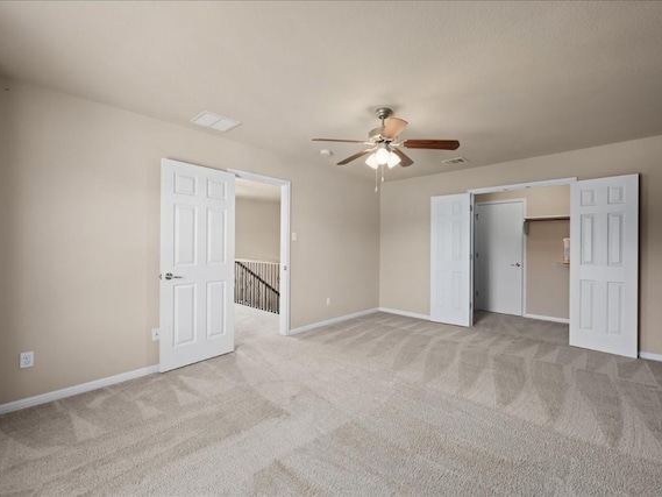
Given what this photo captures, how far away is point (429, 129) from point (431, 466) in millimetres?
2987

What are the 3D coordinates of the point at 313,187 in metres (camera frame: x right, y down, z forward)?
(-0.25, -0.92, 4.88)

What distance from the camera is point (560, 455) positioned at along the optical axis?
74.5 inches

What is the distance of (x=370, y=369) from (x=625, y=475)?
6.54ft

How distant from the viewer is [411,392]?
276 cm

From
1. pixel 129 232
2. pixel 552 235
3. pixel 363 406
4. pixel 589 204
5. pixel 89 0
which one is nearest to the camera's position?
pixel 89 0

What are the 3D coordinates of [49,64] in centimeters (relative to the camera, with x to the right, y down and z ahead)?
(-198, -130, 236)

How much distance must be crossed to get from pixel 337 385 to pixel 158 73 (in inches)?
115

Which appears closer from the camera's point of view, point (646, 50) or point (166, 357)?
point (646, 50)

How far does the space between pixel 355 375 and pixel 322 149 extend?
2.74 metres

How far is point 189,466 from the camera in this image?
191cm

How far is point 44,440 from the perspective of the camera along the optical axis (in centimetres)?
219

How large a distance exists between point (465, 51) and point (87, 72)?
2.69m

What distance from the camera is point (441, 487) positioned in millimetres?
1683

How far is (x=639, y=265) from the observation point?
3.53m

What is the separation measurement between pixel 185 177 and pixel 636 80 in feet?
13.2

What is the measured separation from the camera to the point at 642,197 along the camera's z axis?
352cm

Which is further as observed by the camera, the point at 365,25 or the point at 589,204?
the point at 589,204

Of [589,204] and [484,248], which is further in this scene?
[484,248]

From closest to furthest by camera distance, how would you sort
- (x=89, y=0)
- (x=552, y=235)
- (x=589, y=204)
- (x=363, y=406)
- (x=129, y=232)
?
(x=89, y=0) < (x=363, y=406) < (x=129, y=232) < (x=589, y=204) < (x=552, y=235)

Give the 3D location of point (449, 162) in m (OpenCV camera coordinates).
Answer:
(1.75, -1.26, 4.60)

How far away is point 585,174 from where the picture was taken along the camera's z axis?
390 cm

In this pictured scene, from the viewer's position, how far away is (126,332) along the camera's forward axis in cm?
313
